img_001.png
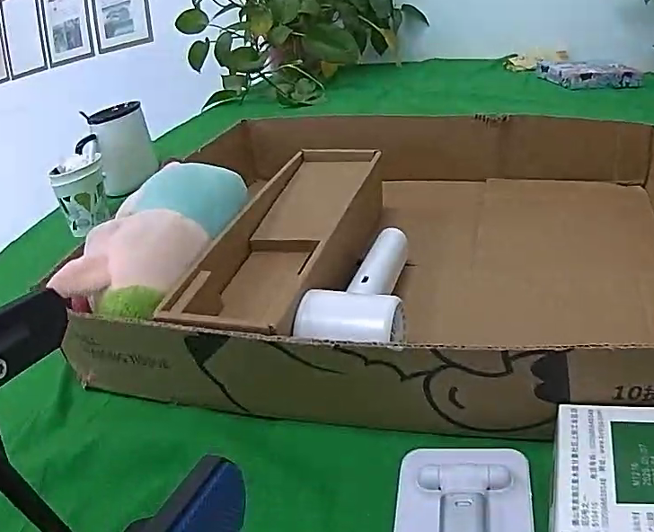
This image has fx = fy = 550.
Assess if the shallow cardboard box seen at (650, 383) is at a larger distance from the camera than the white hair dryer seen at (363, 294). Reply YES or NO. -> NO.
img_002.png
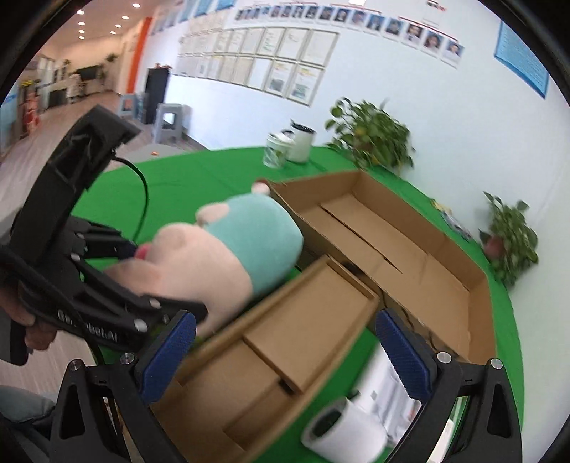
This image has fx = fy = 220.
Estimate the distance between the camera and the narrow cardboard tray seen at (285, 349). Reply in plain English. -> Roughly 7.6 inches.
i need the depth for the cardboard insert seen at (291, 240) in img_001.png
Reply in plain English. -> Close to 16.4 inches.
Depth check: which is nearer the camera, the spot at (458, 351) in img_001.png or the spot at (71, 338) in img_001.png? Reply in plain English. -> The spot at (458, 351) in img_001.png is the nearer one.
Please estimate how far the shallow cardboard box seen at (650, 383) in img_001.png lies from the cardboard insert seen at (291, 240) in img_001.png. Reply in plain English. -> It comes to 10.7 inches.
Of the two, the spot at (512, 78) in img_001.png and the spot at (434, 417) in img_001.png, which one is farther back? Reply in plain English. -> It would be the spot at (512, 78) in img_001.png.
